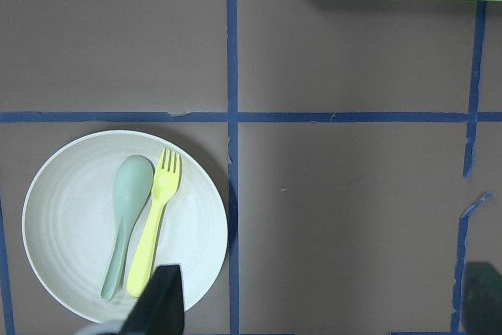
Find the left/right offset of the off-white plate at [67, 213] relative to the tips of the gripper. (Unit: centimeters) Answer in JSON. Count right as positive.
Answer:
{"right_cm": -24.0}
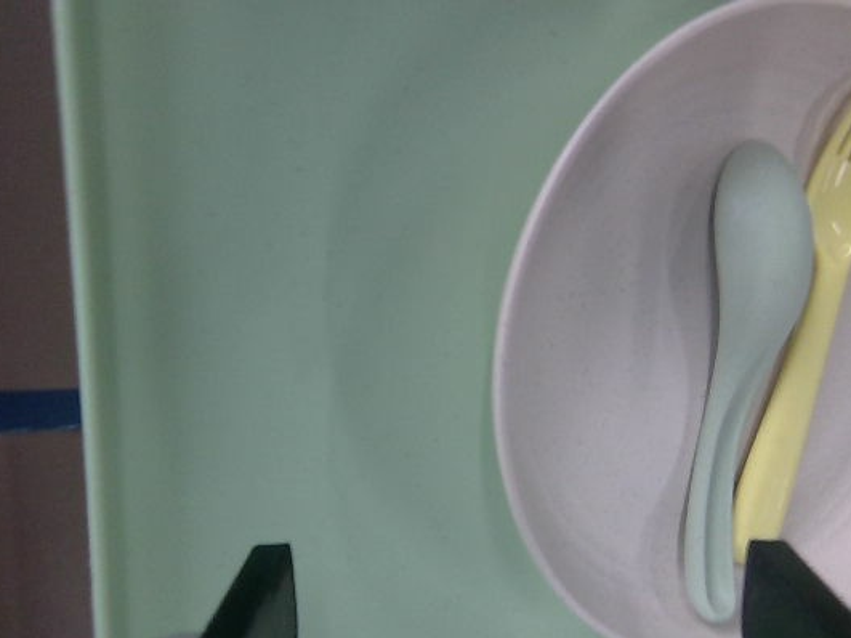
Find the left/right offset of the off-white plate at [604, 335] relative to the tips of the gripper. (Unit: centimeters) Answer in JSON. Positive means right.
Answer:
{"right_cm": 2.7}
